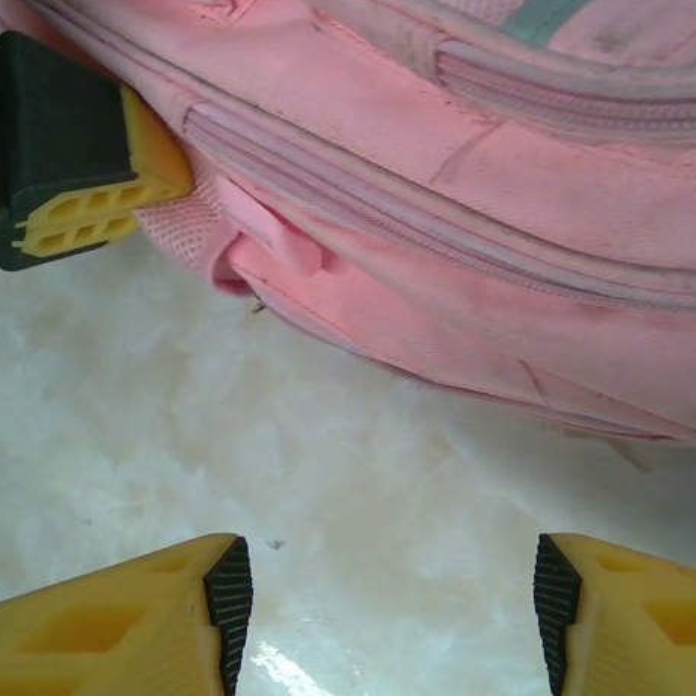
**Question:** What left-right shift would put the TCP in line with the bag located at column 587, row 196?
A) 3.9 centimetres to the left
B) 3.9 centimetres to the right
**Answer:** B) 3.9 centimetres to the right

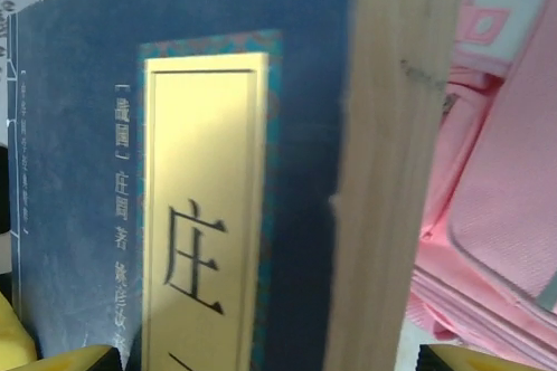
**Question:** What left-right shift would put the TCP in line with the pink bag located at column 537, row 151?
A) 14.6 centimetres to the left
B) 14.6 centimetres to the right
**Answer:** B) 14.6 centimetres to the right

